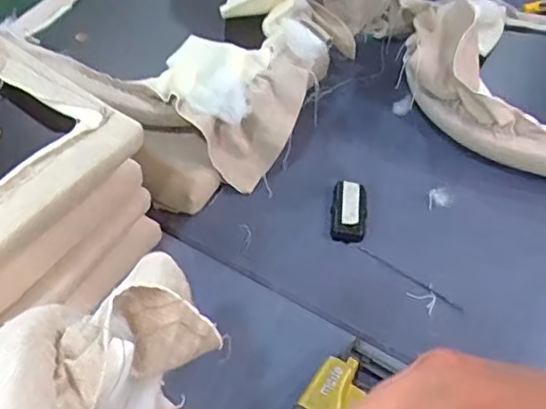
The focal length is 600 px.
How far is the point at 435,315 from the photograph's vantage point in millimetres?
821

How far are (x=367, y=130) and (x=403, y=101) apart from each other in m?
0.089

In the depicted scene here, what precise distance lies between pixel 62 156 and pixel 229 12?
57.6cm

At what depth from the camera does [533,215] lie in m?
0.941

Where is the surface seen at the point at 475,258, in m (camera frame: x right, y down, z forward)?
(0.312, 0.083, 0.938)

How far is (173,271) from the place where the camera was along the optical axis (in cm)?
58.6

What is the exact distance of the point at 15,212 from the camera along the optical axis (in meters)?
0.603

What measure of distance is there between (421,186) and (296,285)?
0.851ft

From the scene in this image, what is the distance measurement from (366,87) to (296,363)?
560 mm

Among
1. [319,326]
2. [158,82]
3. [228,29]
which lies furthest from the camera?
[228,29]

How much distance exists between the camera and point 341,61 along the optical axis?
3.772 feet

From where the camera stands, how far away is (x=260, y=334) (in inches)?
31.37

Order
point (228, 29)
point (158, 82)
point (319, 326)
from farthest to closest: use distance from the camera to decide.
point (228, 29) > point (158, 82) > point (319, 326)

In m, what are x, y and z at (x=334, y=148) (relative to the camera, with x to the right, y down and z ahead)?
(0.100, -0.091, 0.978)

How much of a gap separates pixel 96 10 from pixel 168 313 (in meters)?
0.822

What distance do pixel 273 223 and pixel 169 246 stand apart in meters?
0.161

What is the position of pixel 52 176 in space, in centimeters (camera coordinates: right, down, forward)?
(-23.4, -3.0, 63.0)

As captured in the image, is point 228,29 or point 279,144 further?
point 228,29

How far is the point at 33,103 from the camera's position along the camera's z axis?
68.8cm

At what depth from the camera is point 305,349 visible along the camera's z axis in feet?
2.606

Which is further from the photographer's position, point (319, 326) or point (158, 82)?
point (158, 82)

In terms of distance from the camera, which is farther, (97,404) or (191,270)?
(191,270)

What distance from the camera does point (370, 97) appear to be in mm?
1089
